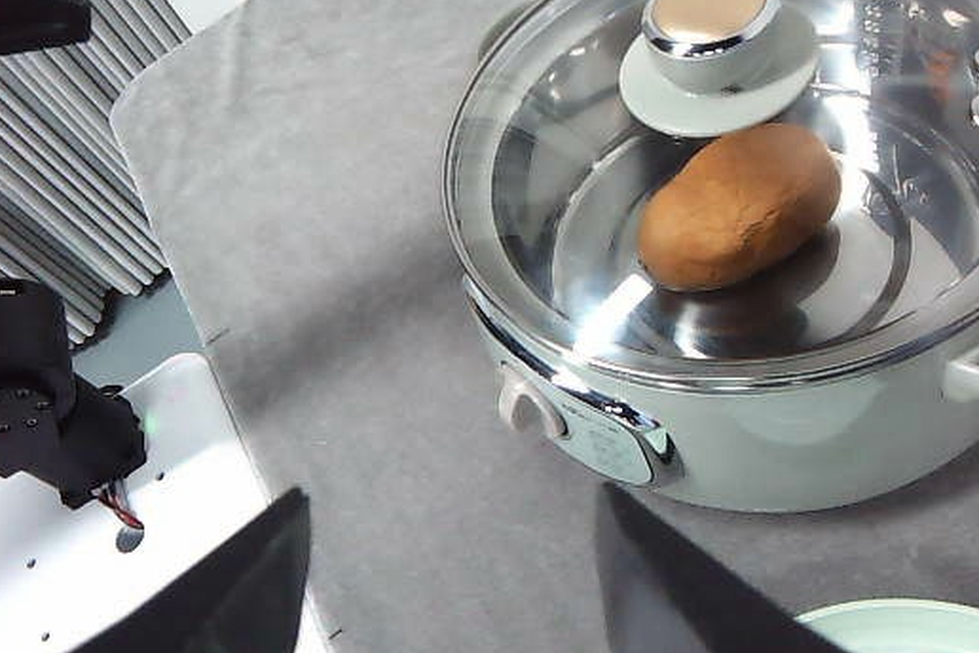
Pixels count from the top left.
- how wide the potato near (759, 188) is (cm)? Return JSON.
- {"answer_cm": 5.7}
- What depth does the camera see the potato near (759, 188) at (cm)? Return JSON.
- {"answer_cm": 36.0}
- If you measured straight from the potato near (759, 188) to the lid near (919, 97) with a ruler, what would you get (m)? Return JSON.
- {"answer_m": 0.084}
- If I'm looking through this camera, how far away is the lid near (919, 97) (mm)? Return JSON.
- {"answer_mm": 371}
